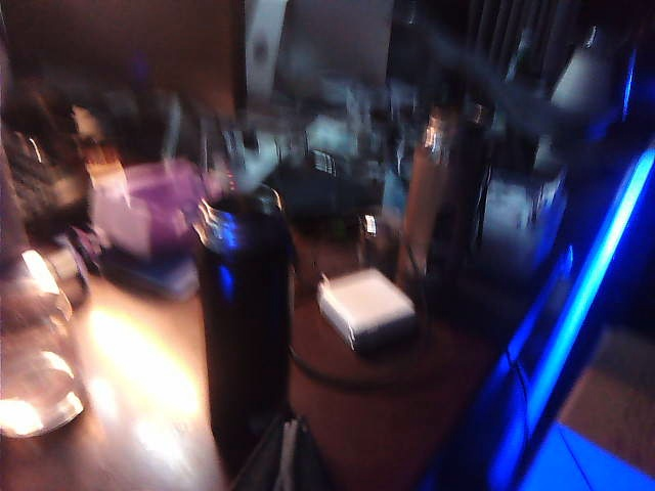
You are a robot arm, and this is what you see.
est. distance the cup @ column 34, row 353 to the small white box @ column 366, row 306 = 29.2 centimeters
the thermos @ column 245, row 316 width, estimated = 5.9 centimeters
